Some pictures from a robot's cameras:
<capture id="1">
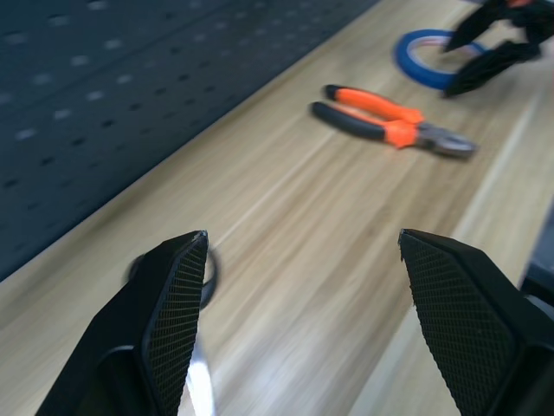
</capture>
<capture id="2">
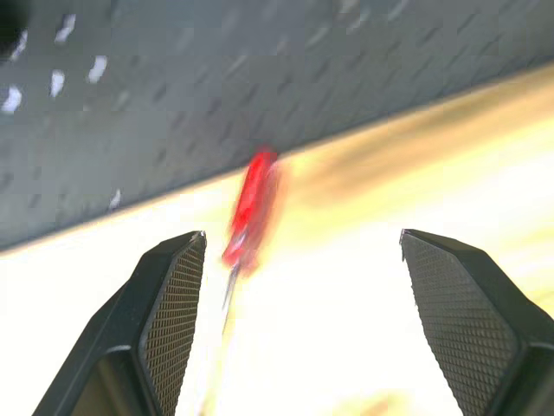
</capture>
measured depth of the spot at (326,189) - 24.1 cm
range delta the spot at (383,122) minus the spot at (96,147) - 4.5 cm
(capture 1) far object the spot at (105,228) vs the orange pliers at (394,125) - the orange pliers at (394,125)
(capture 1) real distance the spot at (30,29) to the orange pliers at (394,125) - 27.3 cm
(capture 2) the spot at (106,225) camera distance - 26.3 cm
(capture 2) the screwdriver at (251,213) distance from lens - 22.4 cm
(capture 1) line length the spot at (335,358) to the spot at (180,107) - 22.9 cm
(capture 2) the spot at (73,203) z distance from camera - 25.0 cm
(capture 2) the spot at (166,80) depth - 18.7 cm
